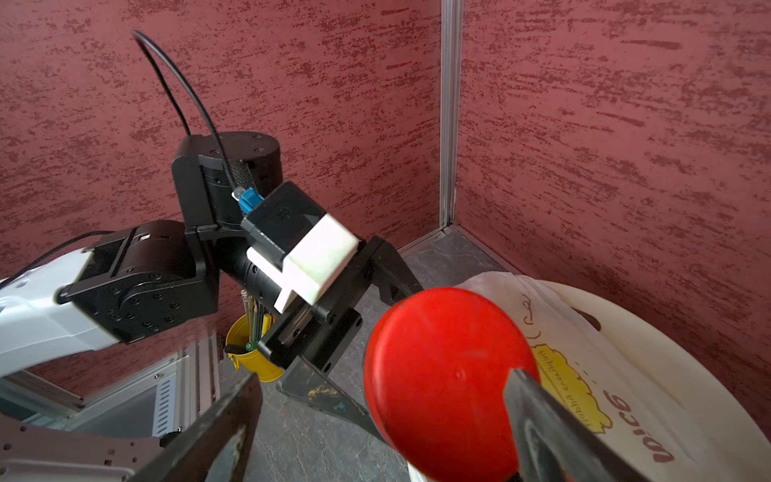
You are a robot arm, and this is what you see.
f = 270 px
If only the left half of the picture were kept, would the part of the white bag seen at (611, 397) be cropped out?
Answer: yes
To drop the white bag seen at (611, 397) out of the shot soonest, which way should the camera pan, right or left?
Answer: left
